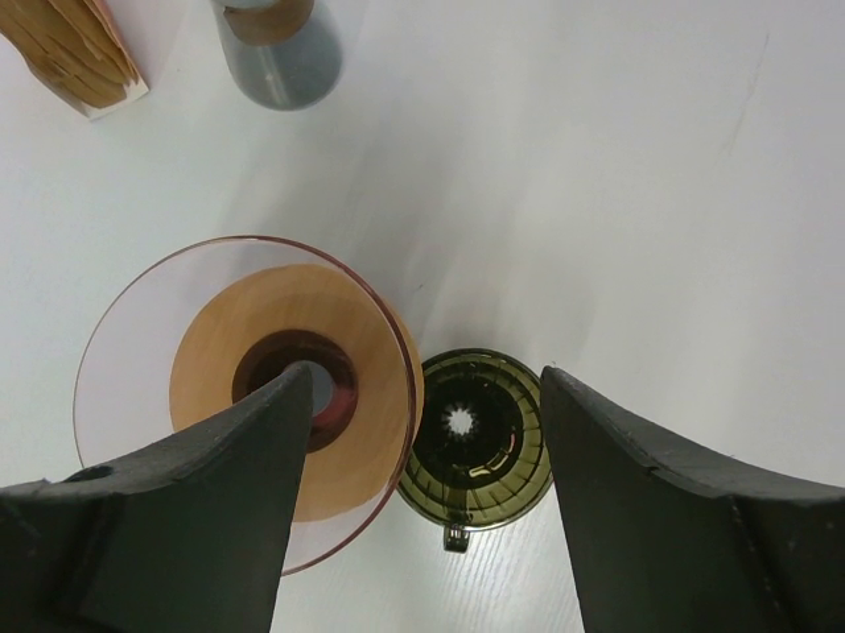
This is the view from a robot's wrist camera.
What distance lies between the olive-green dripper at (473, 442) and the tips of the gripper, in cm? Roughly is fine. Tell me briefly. That's about 23cm.
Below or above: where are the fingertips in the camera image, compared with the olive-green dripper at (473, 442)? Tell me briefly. The fingertips appear above the olive-green dripper at (473, 442) in the camera image.
